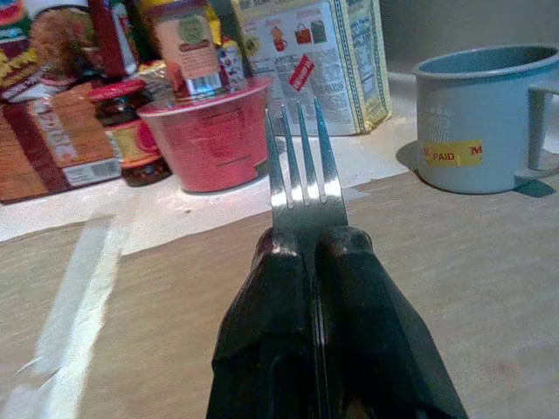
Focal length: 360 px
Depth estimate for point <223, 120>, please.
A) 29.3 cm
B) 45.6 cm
A
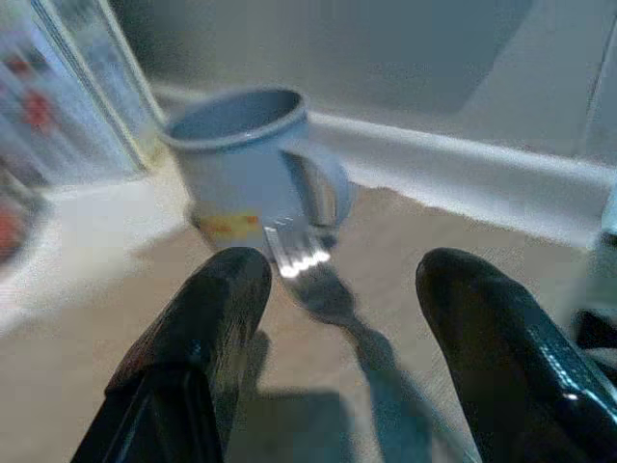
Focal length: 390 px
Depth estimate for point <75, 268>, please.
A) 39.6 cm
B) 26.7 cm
B
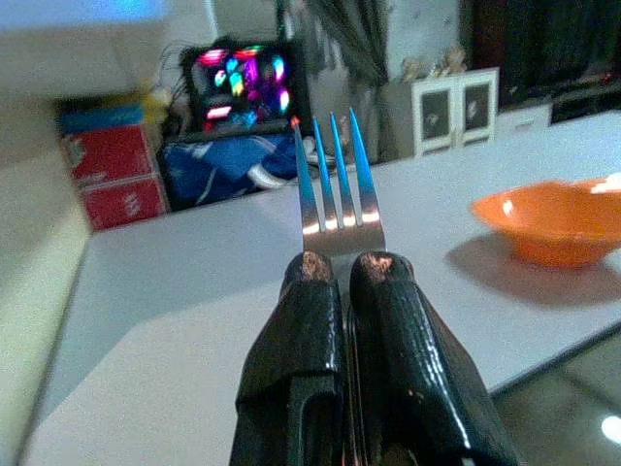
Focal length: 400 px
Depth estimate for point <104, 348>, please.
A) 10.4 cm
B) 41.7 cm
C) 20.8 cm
B
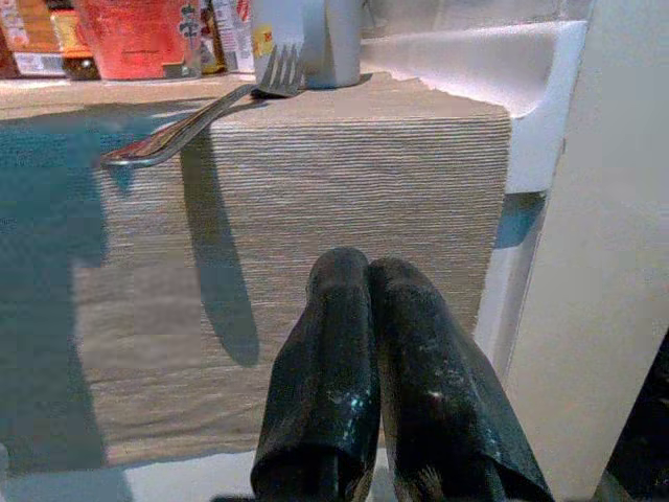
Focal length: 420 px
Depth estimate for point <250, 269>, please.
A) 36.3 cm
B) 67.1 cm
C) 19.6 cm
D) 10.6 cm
C
